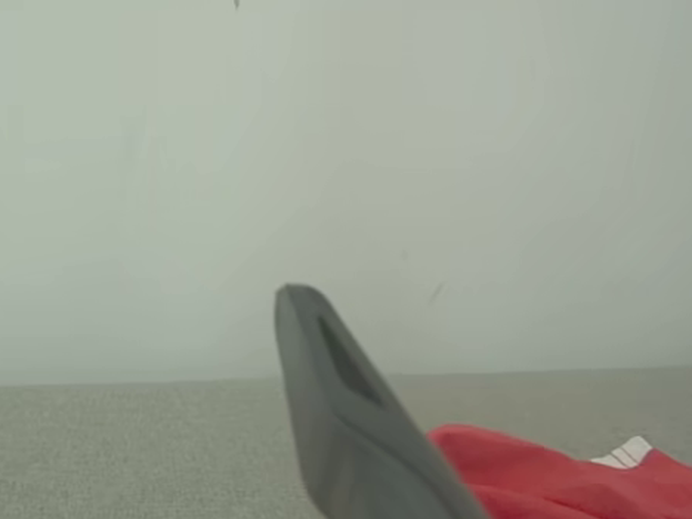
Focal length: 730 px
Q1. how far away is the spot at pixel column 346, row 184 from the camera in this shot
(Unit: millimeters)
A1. 632 millimeters.

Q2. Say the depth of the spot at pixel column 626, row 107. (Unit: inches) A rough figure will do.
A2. 27 inches.

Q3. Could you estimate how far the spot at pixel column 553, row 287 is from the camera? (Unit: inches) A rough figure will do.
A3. 28 inches.

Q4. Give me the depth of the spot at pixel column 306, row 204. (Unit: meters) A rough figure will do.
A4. 0.63 meters.

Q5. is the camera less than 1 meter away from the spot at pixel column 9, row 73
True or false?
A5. True.

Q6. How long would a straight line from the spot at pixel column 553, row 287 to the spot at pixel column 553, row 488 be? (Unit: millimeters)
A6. 437 millimeters.

